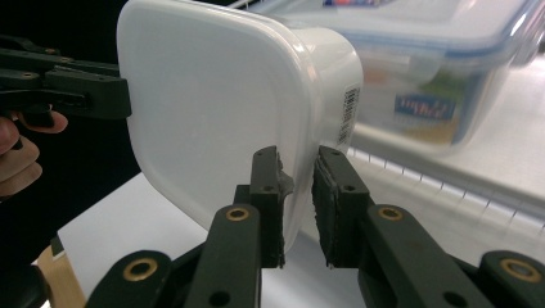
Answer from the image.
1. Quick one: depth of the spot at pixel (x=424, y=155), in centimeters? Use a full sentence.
The z-distance from the camera to the spot at pixel (x=424, y=155) is 16.3 cm.
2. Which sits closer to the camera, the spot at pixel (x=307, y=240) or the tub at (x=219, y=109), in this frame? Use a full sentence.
Comparing the spot at pixel (x=307, y=240) with the tub at (x=219, y=109), the nearer to the camera is the tub at (x=219, y=109).
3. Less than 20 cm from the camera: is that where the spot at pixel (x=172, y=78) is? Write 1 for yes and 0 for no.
1
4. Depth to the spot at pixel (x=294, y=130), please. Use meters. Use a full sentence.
The spot at pixel (x=294, y=130) is at a depth of 0.105 m.
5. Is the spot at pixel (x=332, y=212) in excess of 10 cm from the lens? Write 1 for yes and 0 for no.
0
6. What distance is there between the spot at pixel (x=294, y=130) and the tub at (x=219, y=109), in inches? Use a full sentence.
Measured point to point, the spot at pixel (x=294, y=130) and the tub at (x=219, y=109) are 2.1 in apart.
